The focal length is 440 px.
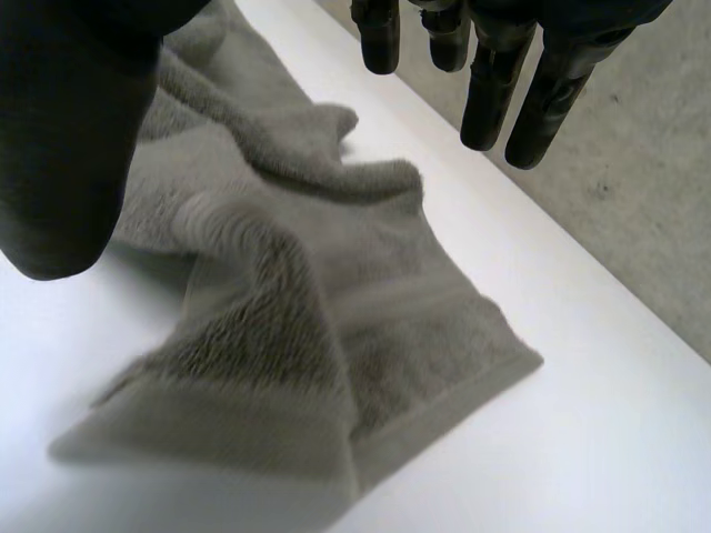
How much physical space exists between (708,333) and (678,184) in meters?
0.196

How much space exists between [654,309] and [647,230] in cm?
10.8

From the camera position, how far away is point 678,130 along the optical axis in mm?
539

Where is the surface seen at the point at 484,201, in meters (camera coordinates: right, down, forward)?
(0.166, -0.076, 0.544)

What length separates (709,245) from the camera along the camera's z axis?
0.540 m

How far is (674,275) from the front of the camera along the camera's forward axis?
569mm

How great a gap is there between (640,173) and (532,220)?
0.149 metres

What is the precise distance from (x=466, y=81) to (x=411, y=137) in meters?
0.204

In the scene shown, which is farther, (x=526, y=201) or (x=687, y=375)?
(x=526, y=201)

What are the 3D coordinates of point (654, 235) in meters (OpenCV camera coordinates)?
(0.402, -0.036, 0.574)

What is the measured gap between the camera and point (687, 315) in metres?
0.569

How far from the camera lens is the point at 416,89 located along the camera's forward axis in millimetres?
753

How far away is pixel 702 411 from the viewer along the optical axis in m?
0.444

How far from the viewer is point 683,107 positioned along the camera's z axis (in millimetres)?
531

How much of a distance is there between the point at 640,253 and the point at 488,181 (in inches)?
8.91

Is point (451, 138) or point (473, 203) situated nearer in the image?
point (473, 203)

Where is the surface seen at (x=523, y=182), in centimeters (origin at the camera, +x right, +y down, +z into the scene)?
(26.3, -12.3, 66.8)

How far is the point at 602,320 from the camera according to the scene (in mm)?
478

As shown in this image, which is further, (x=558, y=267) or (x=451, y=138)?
(x=451, y=138)

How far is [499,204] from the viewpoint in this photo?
1.853 ft

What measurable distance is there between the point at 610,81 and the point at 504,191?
193 millimetres
